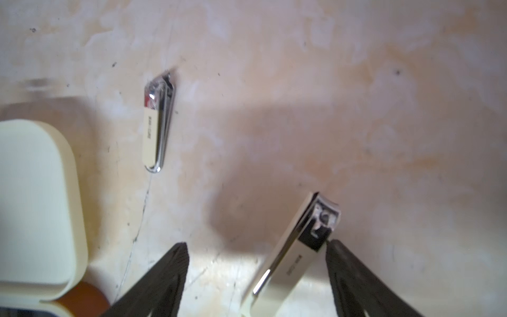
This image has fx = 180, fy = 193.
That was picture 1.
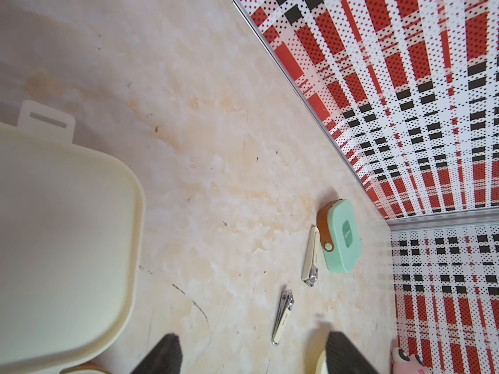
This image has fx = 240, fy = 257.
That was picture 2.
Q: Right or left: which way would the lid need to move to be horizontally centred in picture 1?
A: right
